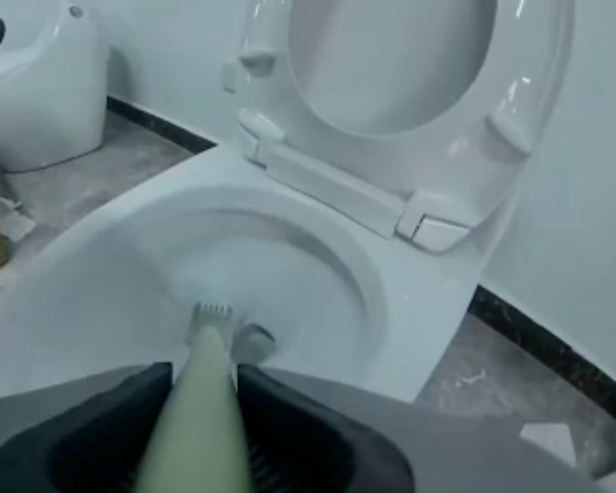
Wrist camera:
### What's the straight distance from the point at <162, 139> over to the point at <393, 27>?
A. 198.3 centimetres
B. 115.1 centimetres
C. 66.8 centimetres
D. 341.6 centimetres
B

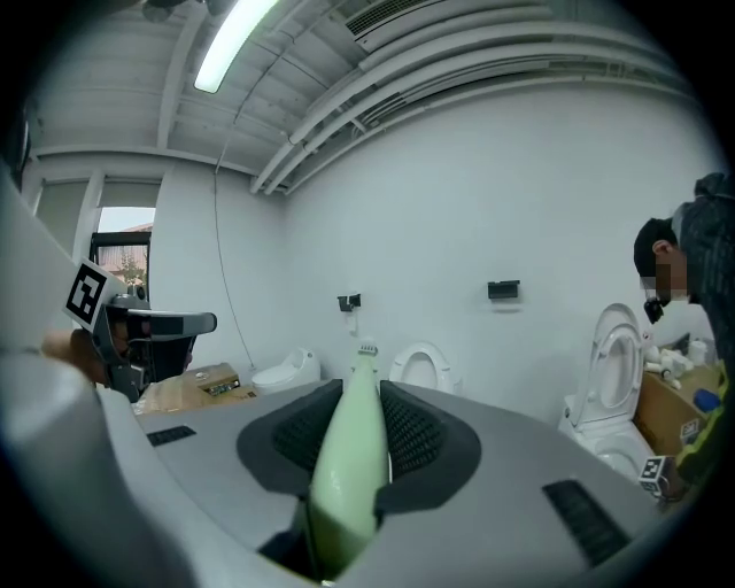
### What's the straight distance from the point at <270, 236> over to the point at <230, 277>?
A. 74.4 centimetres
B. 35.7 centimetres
A

